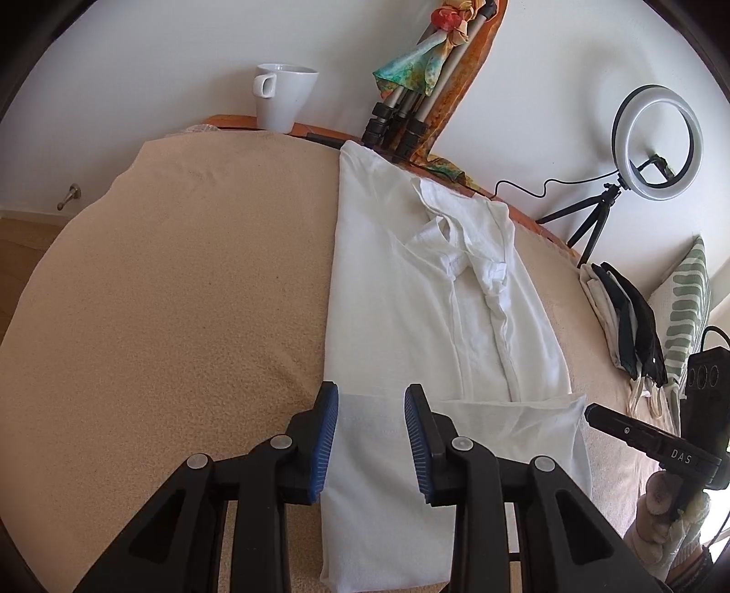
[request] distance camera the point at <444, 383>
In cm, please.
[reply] 16.9 cm.
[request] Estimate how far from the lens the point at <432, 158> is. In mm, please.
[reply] 391 mm.
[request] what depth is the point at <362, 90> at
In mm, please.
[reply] 317 mm.
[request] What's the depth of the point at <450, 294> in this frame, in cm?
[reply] 21.3 cm.
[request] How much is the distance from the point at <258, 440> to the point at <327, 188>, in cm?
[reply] 22.7 cm.
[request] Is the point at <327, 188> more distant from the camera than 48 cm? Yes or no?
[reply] No.
